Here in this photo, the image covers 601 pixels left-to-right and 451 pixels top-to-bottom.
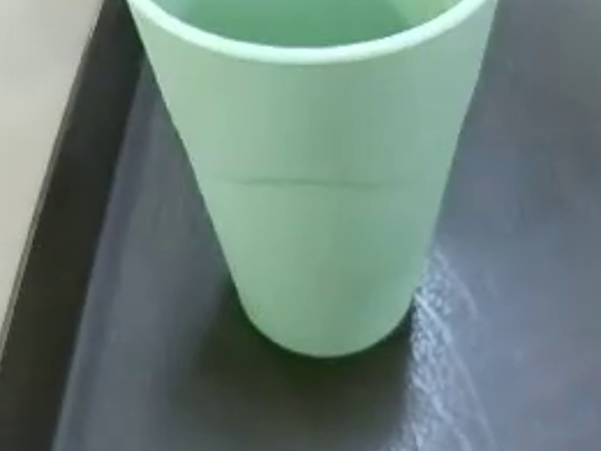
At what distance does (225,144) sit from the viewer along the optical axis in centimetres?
18.4

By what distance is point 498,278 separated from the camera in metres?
0.305

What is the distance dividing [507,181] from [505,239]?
0.089 ft

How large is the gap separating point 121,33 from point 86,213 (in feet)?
0.317

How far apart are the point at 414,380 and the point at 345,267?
7.5cm

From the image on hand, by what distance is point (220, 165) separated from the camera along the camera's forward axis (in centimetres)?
19.5

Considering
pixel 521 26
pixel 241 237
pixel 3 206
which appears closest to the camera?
pixel 241 237

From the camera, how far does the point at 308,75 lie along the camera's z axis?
0.154 metres

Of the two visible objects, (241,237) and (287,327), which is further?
(287,327)

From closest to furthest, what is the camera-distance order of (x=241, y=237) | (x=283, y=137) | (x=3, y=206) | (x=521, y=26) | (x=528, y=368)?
(x=283, y=137) < (x=241, y=237) < (x=528, y=368) < (x=3, y=206) < (x=521, y=26)

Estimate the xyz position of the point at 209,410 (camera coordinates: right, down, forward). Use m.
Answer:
(-0.031, 0.063, 0.281)

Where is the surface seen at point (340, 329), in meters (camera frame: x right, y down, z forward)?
(0.013, 0.033, 0.268)

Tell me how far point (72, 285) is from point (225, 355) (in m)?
0.062

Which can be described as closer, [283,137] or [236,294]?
[283,137]

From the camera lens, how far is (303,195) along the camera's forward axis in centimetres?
19.2

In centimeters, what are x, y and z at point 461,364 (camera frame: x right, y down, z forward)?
(5.6, 4.8, 28.7)

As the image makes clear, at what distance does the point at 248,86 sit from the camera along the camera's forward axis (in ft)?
0.526

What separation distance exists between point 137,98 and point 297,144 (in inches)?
7.94

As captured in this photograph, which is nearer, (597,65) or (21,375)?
(21,375)

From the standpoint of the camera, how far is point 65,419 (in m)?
0.278

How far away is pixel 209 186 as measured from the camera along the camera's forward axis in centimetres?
21.5

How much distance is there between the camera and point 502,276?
30.5 cm
